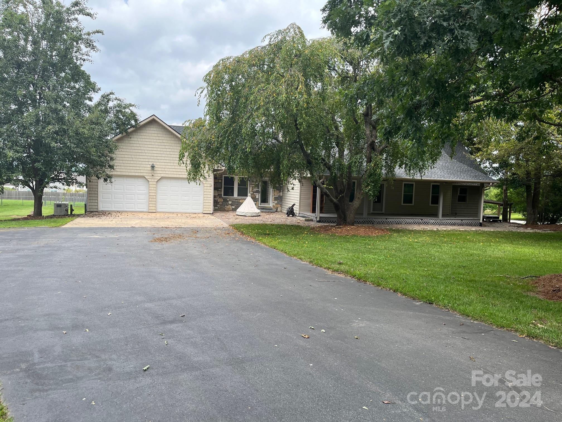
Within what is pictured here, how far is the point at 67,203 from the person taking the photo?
63.1 feet

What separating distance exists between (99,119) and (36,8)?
546cm

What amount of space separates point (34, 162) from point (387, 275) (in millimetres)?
17224

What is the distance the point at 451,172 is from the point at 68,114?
66.9 ft

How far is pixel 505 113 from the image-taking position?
780cm

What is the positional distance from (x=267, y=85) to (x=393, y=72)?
6490 mm

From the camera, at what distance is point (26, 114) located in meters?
15.8

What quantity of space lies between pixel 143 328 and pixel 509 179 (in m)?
23.3

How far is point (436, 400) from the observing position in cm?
301

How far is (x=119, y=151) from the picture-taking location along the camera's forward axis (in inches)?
838

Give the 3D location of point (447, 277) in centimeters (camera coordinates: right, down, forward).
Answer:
(348, 138, 754)

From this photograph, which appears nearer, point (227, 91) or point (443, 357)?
point (443, 357)

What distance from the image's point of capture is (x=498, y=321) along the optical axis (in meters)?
4.83

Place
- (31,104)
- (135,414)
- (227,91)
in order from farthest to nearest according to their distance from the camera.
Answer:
(31,104), (227,91), (135,414)

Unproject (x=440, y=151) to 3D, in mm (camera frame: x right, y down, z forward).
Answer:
(5854, -2191, 13273)

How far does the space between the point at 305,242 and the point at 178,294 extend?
6.62 m

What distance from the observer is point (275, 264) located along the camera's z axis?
8.49 m

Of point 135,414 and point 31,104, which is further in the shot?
point 31,104

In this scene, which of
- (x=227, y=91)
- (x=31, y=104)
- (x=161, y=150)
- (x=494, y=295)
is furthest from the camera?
(x=161, y=150)

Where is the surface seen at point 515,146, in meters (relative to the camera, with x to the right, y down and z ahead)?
(11.74, -3.25, 18.06)

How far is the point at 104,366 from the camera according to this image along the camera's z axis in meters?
3.44

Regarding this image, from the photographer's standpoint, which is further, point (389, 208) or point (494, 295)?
point (389, 208)

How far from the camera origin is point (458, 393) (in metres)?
3.10
